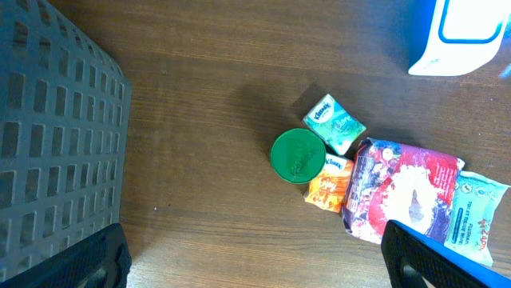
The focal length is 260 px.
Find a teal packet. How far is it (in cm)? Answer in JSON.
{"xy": [329, 120], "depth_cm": 36.0}
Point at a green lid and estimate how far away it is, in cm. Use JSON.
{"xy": [299, 152], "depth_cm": 31.0}
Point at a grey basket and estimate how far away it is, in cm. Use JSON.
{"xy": [66, 89], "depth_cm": 25.0}
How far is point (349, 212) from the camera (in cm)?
33.3
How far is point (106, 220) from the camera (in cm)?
36.0
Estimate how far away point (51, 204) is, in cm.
24.5
